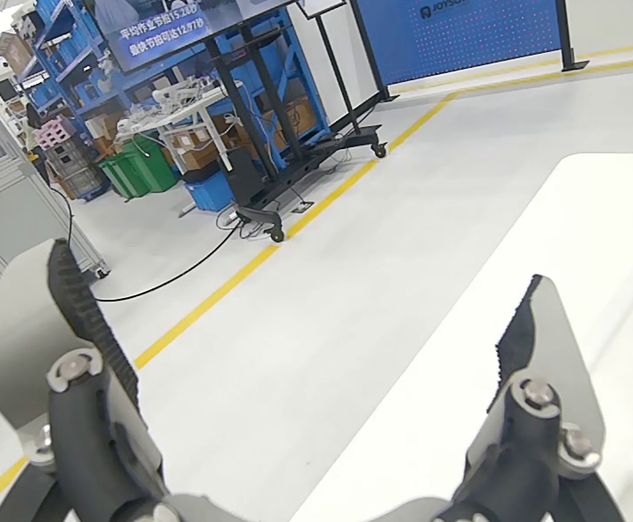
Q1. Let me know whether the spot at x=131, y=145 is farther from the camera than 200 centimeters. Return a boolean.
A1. True

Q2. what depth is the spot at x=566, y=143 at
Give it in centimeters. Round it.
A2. 201 centimeters.

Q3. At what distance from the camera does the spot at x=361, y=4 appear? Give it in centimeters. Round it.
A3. 350 centimeters.

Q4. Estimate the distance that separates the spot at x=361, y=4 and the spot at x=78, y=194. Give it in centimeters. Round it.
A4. 403 centimeters.

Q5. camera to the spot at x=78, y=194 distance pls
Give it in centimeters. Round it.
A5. 521 centimeters.

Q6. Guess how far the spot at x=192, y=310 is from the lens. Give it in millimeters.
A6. 2024 millimeters.

